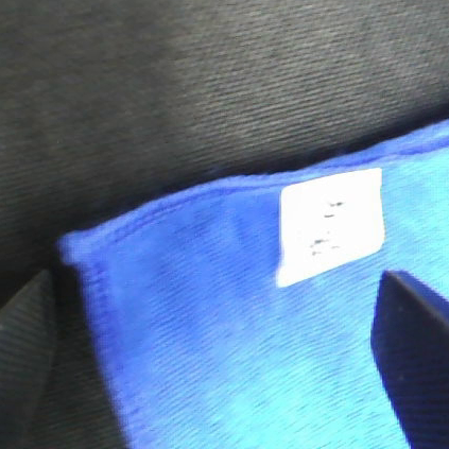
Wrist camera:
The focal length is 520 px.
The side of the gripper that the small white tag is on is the right.
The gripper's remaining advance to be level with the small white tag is 2.4 cm.
